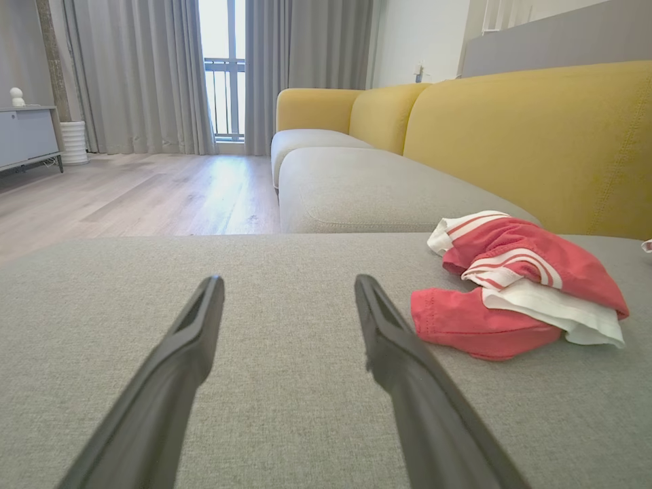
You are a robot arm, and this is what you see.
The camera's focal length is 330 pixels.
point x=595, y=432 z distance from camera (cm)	21.4
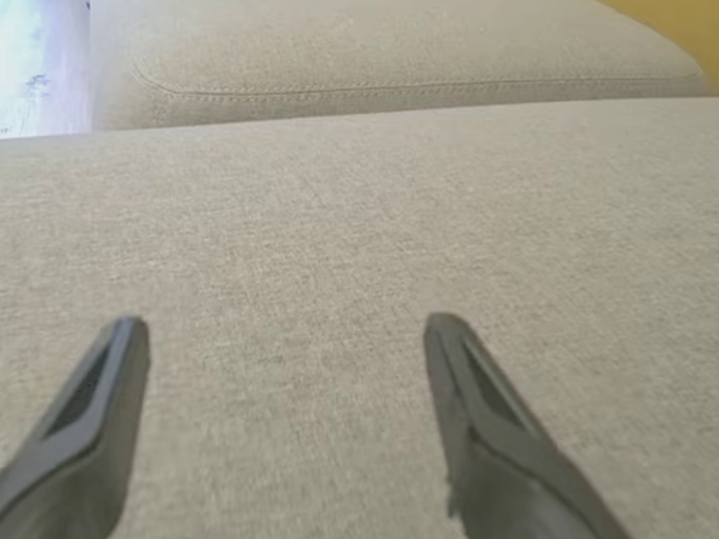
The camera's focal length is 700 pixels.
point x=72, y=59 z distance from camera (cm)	156.5
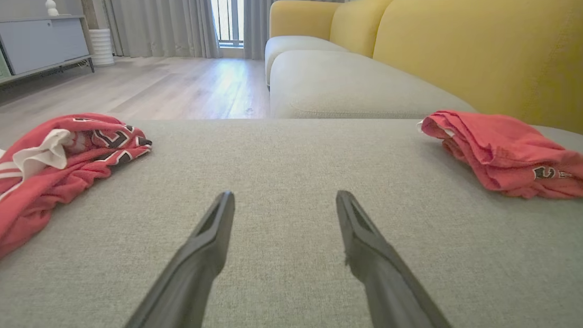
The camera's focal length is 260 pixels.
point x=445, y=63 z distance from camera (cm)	93.9
